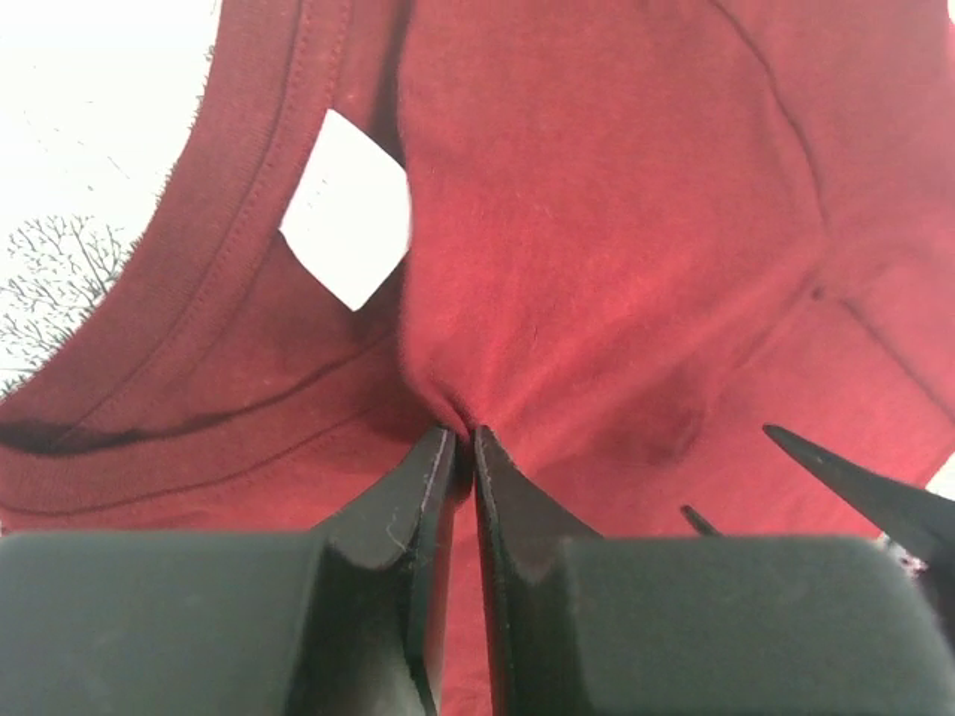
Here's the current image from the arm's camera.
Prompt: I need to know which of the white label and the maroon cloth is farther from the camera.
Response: maroon cloth

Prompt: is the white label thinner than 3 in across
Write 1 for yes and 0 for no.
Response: 1

